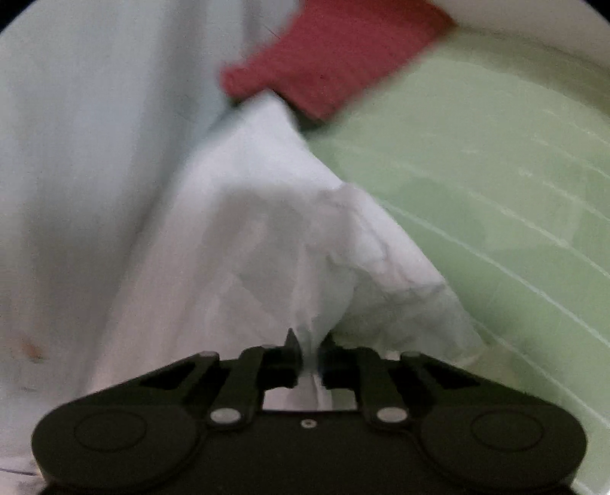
If you measured straight from pixel (476, 263) to pixel (408, 103) with a ruler, what would you get? I need it in inches. Format: JSON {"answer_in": 7.3}
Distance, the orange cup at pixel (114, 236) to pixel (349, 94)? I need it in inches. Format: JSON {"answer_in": null}
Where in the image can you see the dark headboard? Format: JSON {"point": null}
Under 3 inches from the camera, the green mat at pixel (496, 190)? Format: JSON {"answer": false}
If you stretched a string from pixel (475, 251) straight to pixel (315, 135), how long would it be? I need it in inches. Format: JSON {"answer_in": 8.7}
